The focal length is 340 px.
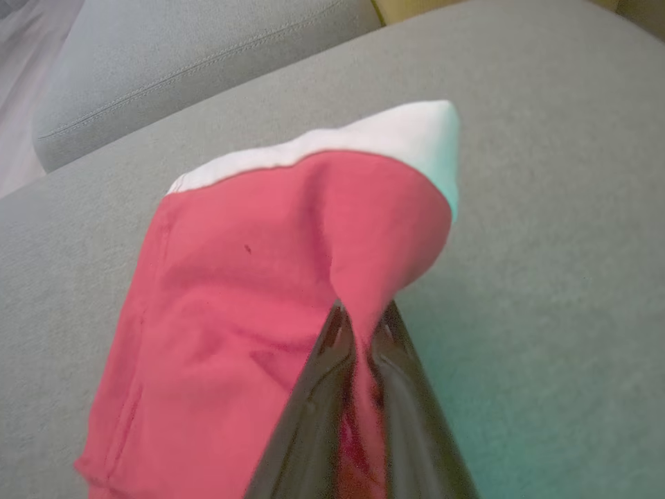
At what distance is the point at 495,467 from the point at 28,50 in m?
2.943

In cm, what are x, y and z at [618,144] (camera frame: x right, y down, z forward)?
(16.1, -6.0, 18.1)

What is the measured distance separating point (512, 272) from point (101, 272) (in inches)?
9.86

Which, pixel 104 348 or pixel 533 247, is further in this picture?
pixel 104 348

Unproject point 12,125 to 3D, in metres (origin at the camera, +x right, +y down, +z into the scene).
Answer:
(-1.353, -0.526, 1.527)

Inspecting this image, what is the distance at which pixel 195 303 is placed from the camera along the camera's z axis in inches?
5.13

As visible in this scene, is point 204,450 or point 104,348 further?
point 104,348

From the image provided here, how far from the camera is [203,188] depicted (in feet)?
0.508

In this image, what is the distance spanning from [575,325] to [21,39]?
3311 millimetres

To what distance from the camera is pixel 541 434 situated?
0.121 m

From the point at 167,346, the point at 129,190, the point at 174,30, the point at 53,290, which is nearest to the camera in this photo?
the point at 167,346

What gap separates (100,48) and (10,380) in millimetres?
528

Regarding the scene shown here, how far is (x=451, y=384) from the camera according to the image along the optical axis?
0.140m

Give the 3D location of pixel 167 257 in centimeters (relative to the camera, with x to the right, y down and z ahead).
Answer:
(-6.8, 0.4, 14.7)

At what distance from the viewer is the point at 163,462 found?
0.117 m

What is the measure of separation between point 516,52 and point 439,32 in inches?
2.88

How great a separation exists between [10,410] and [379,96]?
0.310 meters

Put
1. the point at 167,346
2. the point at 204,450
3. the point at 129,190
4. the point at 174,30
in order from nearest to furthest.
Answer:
the point at 204,450 < the point at 167,346 < the point at 129,190 < the point at 174,30

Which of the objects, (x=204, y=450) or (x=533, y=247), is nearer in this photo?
(x=204, y=450)

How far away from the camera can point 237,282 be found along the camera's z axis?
0.401ft

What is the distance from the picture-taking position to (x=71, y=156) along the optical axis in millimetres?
529

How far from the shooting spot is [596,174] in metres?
0.174

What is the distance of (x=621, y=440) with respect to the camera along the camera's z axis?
0.113m
